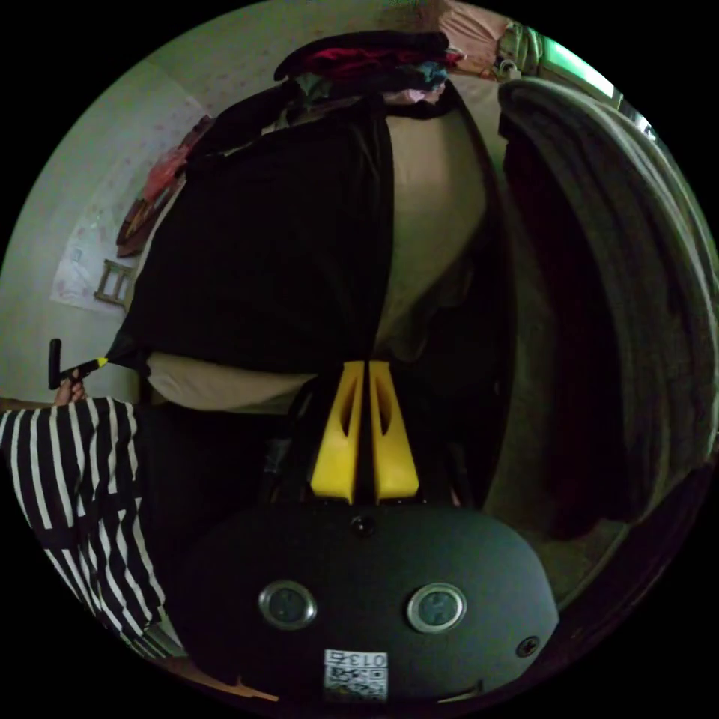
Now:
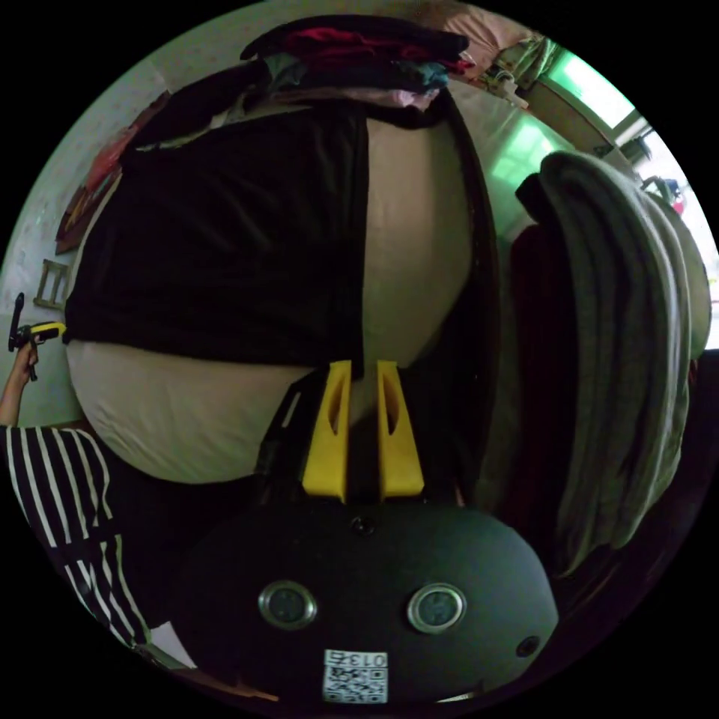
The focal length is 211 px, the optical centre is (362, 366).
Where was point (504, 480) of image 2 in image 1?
[547, 386]
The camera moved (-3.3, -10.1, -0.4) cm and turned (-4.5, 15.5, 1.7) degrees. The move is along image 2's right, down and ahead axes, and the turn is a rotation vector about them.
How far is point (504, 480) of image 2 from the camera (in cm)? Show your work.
Same point in image 1: (547, 386)
Lens distortion: too large to triangulate
Depth ≈ 14.8 cm
